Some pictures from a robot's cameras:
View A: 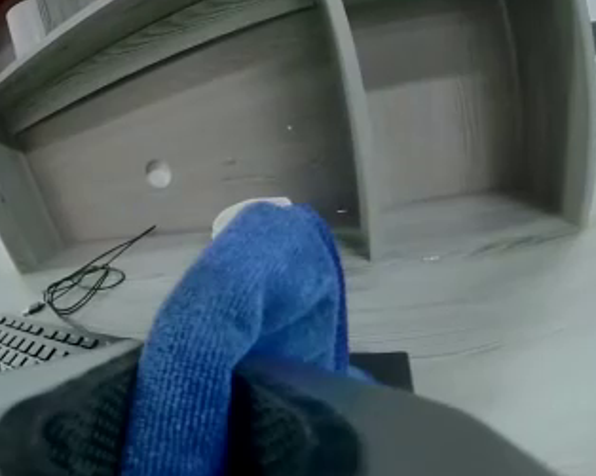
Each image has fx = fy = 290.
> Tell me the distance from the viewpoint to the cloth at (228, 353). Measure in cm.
It's about 7.6 cm away.
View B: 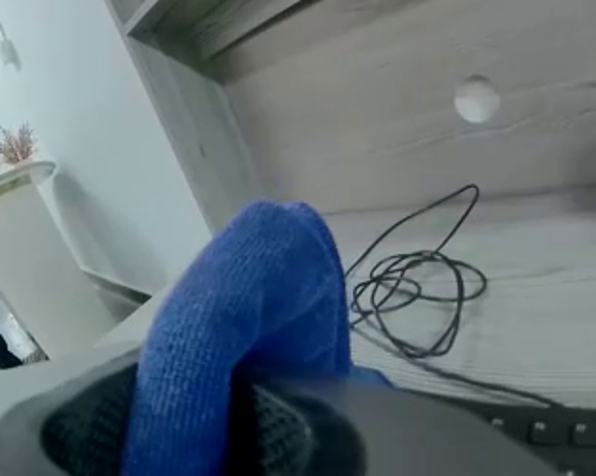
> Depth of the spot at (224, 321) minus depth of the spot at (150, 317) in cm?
Around -24.3 cm, I think.
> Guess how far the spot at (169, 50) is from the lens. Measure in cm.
The spot at (169, 50) sits about 30.1 cm away.
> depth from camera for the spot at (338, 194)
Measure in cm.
Approximately 42.2 cm.
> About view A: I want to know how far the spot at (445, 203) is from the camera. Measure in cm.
40.8 cm, roughly.
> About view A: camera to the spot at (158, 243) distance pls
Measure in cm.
That's 44.2 cm.
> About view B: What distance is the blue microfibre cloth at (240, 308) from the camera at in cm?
That's 8.4 cm.
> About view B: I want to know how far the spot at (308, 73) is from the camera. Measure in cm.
Roughly 34.0 cm from the viewpoint.
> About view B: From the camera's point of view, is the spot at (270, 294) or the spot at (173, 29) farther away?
The spot at (173, 29) is farther.
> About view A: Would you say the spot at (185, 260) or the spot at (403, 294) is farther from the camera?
The spot at (185, 260) is further.
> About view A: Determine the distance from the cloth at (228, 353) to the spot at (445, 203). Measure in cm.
40.6 cm or so.
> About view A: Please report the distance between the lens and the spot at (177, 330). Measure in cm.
Roughly 7.2 cm.
